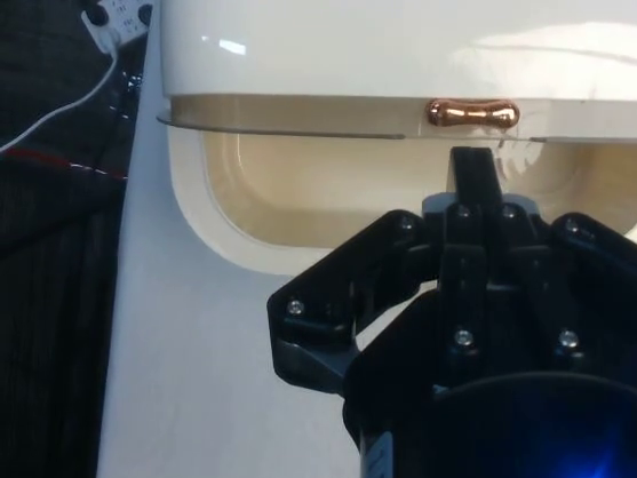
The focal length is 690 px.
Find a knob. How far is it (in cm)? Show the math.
Position in the image: (474, 113)
Edges: (425, 113), (519, 115)
Span in pixels = √((519 - 425)² + (115 - 113)²) = 94 px
Physical span ≈ 4.5 cm
Depth = focal length · physical span / span in pixels = 690 · 4.5 / 94 = 33.0 cm
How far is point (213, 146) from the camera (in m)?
0.50
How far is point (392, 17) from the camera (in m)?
0.32
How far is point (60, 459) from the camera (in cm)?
145.9
